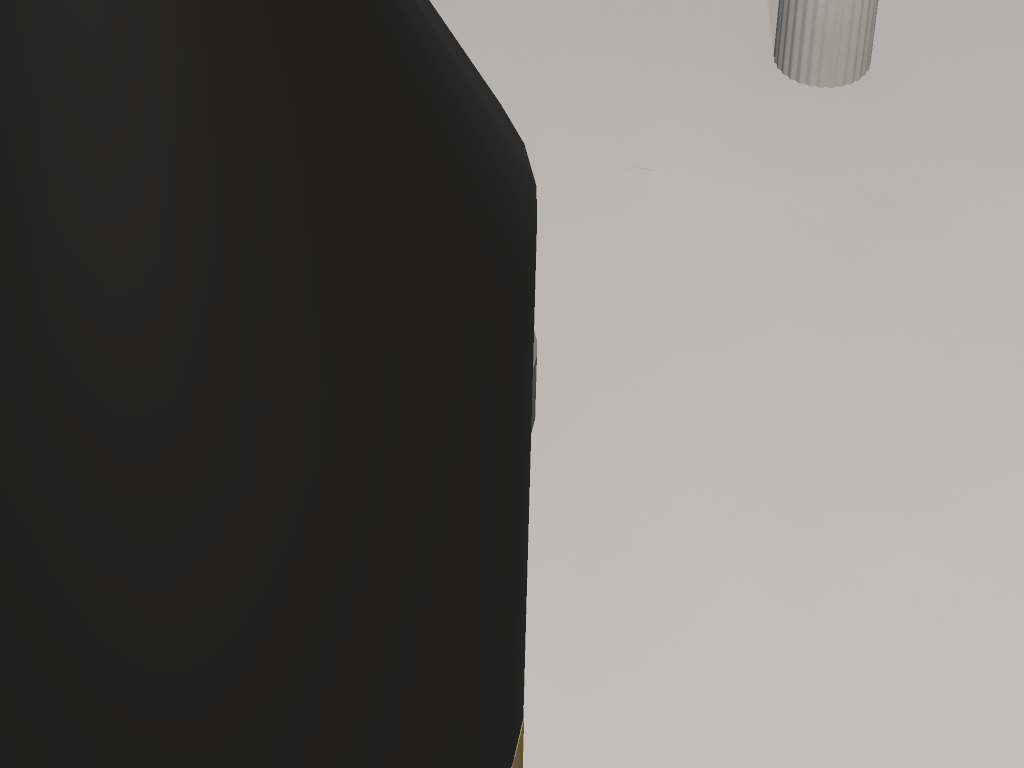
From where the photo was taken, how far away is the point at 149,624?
0.888 ft

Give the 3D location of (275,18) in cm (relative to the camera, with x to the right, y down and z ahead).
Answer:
(-2.2, -3.4, 25.4)

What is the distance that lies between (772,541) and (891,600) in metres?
0.029

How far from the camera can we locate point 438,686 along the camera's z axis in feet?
0.985

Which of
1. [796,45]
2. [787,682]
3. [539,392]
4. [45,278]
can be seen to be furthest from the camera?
[796,45]

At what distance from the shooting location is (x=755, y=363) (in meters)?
0.623

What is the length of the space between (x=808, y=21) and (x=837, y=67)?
0.016 metres

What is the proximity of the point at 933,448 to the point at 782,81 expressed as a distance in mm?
139

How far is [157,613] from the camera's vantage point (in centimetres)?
27.0

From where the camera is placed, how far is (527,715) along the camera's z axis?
54.4 centimetres

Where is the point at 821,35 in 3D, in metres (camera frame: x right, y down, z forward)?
(0.078, -0.088, 0.693)

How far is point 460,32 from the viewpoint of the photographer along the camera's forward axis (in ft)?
2.358

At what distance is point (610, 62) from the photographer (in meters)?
0.710

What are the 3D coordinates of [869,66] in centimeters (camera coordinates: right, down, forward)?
(9.2, -8.2, 70.9)

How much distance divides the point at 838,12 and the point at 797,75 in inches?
0.91

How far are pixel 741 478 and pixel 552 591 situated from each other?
54 millimetres

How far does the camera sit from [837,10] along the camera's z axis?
2.254ft

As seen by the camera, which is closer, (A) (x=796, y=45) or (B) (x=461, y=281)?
(B) (x=461, y=281)

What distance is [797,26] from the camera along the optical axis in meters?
0.694

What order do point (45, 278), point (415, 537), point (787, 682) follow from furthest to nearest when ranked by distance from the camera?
point (787, 682) → point (415, 537) → point (45, 278)

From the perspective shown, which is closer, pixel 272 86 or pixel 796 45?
pixel 272 86

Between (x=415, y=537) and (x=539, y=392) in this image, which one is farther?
(x=539, y=392)
